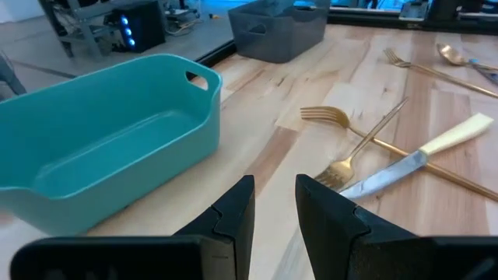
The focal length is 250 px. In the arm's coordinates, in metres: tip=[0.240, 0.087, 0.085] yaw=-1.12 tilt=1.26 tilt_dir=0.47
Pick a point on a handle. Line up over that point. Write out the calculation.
Handle: at (476, 124)
Where the gripper would land: below the image
Gap right in the image ≈ 0.230 m
Gap up in the image ≈ 0.152 m
Image right, in the arm's axes = (cos(yaw), sin(yaw)) = (cos(-1.12), sin(-1.12)) = (0.436, -0.900)
Image up, in the arm's axes = (-sin(yaw), cos(yaw)) = (0.900, 0.436)
Move = gap right × image right + gap up × image up = 0.230 × (0.436, -0.900) + 0.152 × (0.900, 0.436) = (0.237, -0.141) m
Target = tip + move = (0.240, 0.087) + (0.237, -0.141) = (0.477, -0.054) m
Distance to move = √(0.237² + (-0.141)²) = 0.276 m
Lined up already (within 0.02 m)? 0.276 ≥ 0.02, so no
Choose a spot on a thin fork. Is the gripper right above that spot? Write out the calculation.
Thin fork: at (397, 61)
Where the gripper would land: below the image
Gap right in the image ≈ 0.239 m
Gap up in the image ≈ 0.356 m
Image right, in the arm's axes = (cos(yaw), sin(yaw)) = (cos(-1.12), sin(-1.12)) = (0.436, -0.900)
Image up, in the arm's axes = (-sin(yaw), cos(yaw)) = (0.900, 0.436)
Move = gap right × image right + gap up × image up = 0.239 × (0.436, -0.900) + 0.356 × (0.900, 0.436) = (0.425, -0.060) m
Target = tip + move = (0.240, 0.087) + (0.425, -0.060) = (0.665, 0.027) m
Distance to move = √(0.425² + (-0.060)²) = 0.429 m
Lined up (within 0.02 m)? 0.429 ≥ 0.02, so no
